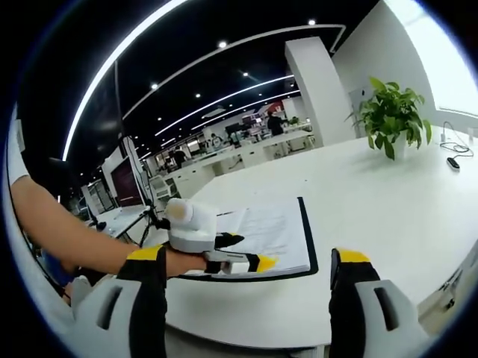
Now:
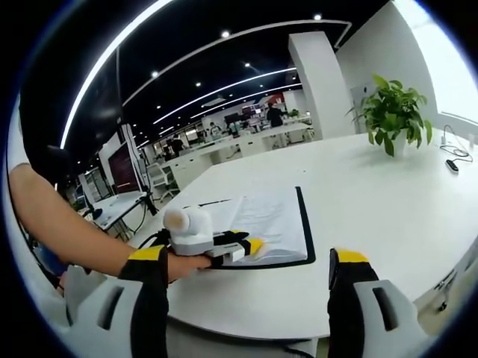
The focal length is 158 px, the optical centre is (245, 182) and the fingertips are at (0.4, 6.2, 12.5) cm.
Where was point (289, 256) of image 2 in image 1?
[293, 267]
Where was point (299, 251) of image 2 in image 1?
[302, 263]
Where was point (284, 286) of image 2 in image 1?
[289, 296]
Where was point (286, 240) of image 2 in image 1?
[289, 251]
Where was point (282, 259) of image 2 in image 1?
[286, 271]
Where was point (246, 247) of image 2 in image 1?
[252, 260]
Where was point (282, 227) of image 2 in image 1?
[286, 238]
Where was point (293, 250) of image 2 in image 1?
[296, 261]
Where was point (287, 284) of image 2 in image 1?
[292, 295]
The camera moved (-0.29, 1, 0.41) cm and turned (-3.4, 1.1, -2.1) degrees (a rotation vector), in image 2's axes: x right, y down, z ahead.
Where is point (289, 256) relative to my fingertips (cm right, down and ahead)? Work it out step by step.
In image 1: (293, 267)
Lens distortion: too large to triangulate
Depth ~ 25.8 cm
Right of the camera ~ 8.0 cm
Down from the camera ~ 13.4 cm
Offset = (right, down, depth) - fingertips = (8.0, 13.4, 25.8) - (0.4, 6.2, 12.5) = (7.6, 7.2, 13.3) cm
Is that point where the fingertips would close? no
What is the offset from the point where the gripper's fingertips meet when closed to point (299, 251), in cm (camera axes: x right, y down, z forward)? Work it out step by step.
In image 1: (302, 263)
Lens distortion: too large to triangulate
Depth ~ 26.0 cm
Right of the camera ~ 9.8 cm
Down from the camera ~ 12.7 cm
Offset = (right, down, depth) - fingertips = (9.8, 12.7, 26.0) - (0.4, 6.2, 12.5) = (9.4, 6.5, 13.5) cm
Is that point where the fingertips would close? no
